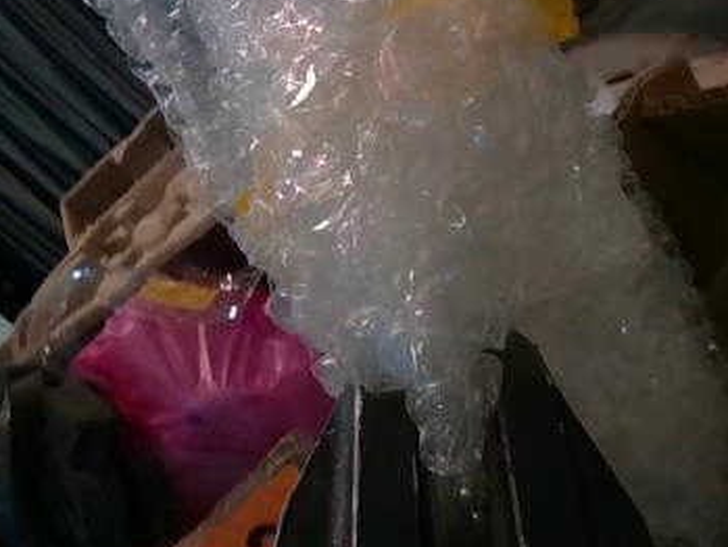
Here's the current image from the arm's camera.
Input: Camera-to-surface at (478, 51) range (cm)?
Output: roughly 10.4 centimetres
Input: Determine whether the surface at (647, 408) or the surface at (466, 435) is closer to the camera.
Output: the surface at (466, 435)
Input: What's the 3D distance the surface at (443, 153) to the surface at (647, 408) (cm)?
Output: roughly 5.0 centimetres
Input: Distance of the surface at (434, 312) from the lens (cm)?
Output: roughly 9.0 centimetres
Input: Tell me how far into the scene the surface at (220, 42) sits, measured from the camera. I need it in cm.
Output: roughly 11.6 centimetres
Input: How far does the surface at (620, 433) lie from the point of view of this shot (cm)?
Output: roughly 11.8 centimetres
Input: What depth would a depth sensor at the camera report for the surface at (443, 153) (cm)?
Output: roughly 9.9 centimetres
